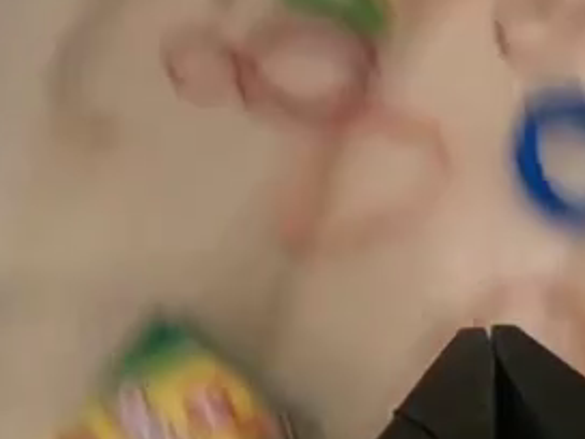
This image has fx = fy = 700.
Is the gap between the camera and the point at [254, 125] smaller than 48 centimeters?
a: No
b: Yes
b
Compare the depth of the point at [457, 160] and the point at [560, 375]. Which is farther?
a: the point at [457, 160]
b: the point at [560, 375]
a
Work out how far the point at [254, 125] is from the point at [457, 160].
a: 8.2 centimeters
b: 4.5 centimeters
a
How far into the scene is the point at [446, 435], counting from the camera?
a: 3.2 centimeters
b: 6.8 centimeters
b
For the log: distance between the point at [3, 343] and the point at [411, 108]?
a: 18.1 centimeters
b: 76.1 centimeters
c: 37.1 centimeters
a
Judging from the image, how far is the point at [560, 375] from the point at [418, 147]?
a: 38.8 centimeters
b: 20.3 centimeters
c: 10.7 centimeters
b
